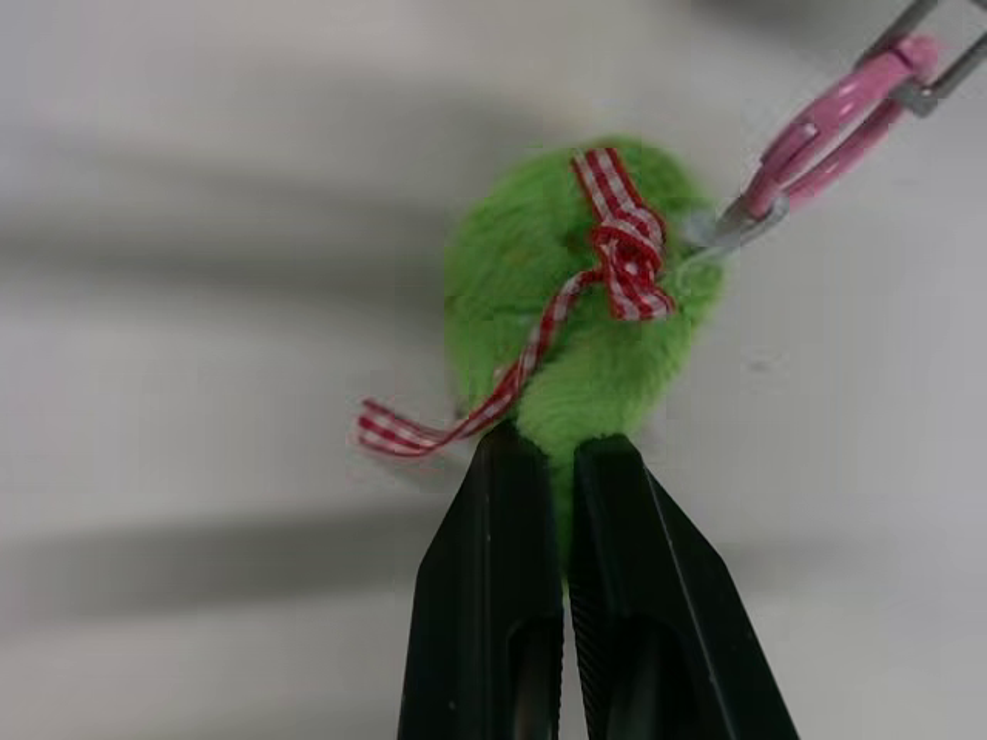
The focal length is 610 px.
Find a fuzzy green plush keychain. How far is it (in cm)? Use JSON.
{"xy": [574, 304], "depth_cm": 8.8}
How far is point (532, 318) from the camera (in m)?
0.09
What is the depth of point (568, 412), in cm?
8.2
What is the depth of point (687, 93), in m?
0.12
